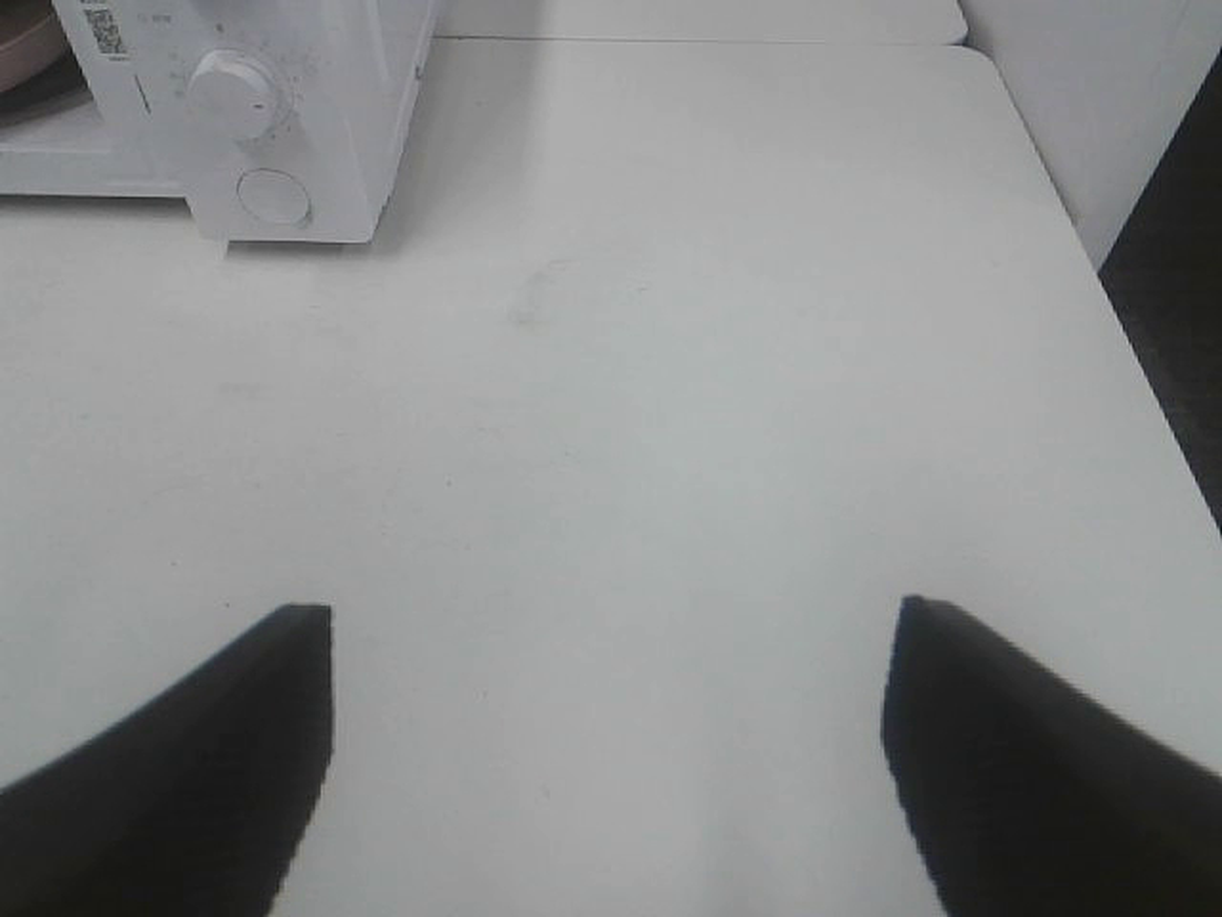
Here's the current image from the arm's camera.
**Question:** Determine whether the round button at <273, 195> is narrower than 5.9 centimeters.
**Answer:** Yes.

